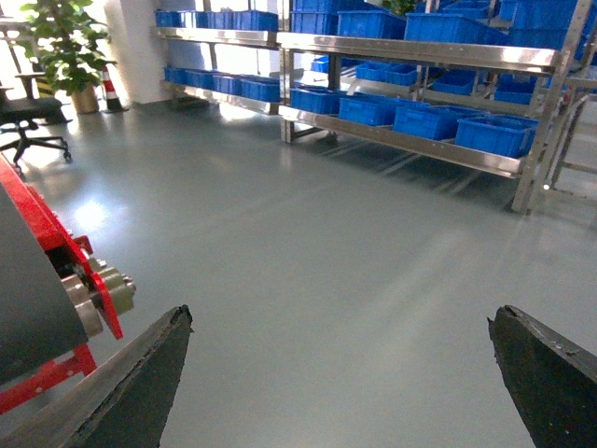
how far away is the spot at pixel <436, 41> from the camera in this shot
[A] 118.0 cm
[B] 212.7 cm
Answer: [B] 212.7 cm
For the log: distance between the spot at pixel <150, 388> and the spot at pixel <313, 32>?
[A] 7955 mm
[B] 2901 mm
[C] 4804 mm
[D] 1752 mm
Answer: [B] 2901 mm
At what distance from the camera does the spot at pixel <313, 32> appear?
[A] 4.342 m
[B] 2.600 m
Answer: [B] 2.600 m
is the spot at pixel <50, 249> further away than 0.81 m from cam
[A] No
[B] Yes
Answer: [A] No
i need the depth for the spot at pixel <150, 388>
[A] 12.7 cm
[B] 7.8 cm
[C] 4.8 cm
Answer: [B] 7.8 cm
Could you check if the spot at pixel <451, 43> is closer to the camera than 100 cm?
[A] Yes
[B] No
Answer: [B] No
